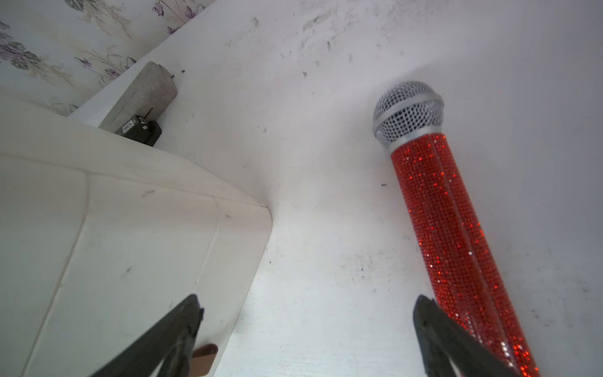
Q: tool tip to the grey block seen at (x=149, y=93), distance please
(in inches)
A: 15.1 inches.
Q: With 2 inches more along my pointing direction, would I still be short of the red glitter microphone seen at (x=472, y=296)? Yes or no?
A: No.
Q: lateral delta fingertips to the red glitter microphone seen at (x=472, y=296)
(in inches)
A: 3.9 inches to the right.
